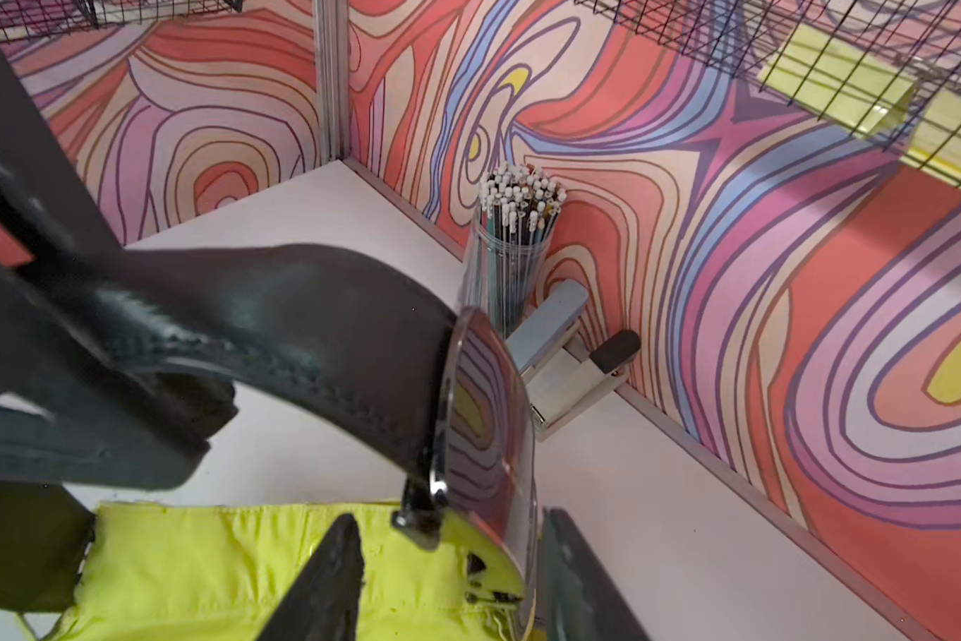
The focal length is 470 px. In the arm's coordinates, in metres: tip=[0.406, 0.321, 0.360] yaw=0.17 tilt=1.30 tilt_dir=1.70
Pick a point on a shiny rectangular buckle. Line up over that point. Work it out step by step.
Shiny rectangular buckle: at (490, 423)
Spot straight below the gripper: (459, 535)
Error right in the picture ≈ 0.005 m
Error up in the picture ≈ 0.017 m
Picture right, in the arm's axes = (cos(yaw), sin(yaw)) = (cos(0.17), sin(0.17)) = (0.986, 0.169)
Picture up, in the arm's axes = (-sin(yaw), cos(yaw)) = (-0.169, 0.986)
Move = error right * picture right + error up * picture up = 0.005 * (0.986, 0.169) + 0.017 * (-0.169, 0.986) = (0.002, 0.018) m
New position = tip + move = (0.406, 0.321) + (0.002, 0.018) = (0.408, 0.339) m
Length of the move = sqrt(0.002^2 + 0.018^2) = 0.018 m
Lined up already (within 0.02 m)? 0.018 < 0.02, so yes
